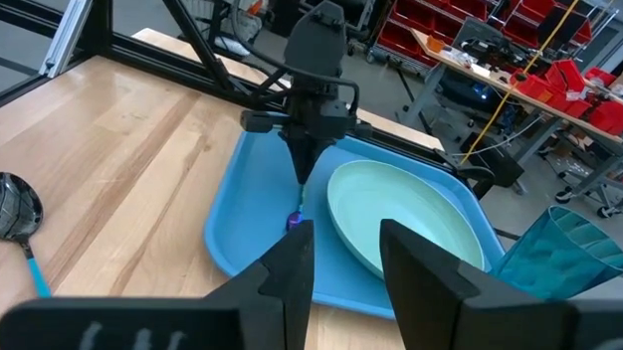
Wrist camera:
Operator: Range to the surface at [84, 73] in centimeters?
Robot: From the viewpoint of this photo, the surface at [84, 73] is 48.1 centimetres away.
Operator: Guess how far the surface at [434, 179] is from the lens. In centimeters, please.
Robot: The surface at [434, 179] lies at roughly 61.8 centimetres from the camera.
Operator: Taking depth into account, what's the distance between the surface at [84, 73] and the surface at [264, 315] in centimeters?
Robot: Measured in 3D, the distance from the surface at [84, 73] to the surface at [264, 315] is 57.4 centimetres.
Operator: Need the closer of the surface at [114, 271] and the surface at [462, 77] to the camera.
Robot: In the comparison between the surface at [114, 271] and the surface at [462, 77], the closer to the camera is the surface at [114, 271].
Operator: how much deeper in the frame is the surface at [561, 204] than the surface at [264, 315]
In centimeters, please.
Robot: Depth-wise, the surface at [561, 204] exceeds the surface at [264, 315] by 284.2 centimetres.
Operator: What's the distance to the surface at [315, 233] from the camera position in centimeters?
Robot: The surface at [315, 233] appears at a camera distance of 41.0 centimetres.
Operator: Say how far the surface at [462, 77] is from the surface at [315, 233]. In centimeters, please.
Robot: The distance from the surface at [462, 77] to the surface at [315, 233] is 296.3 centimetres.
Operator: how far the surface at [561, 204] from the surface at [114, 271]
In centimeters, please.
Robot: Measured in 3D, the distance from the surface at [561, 204] to the surface at [114, 271] is 357.9 centimetres.
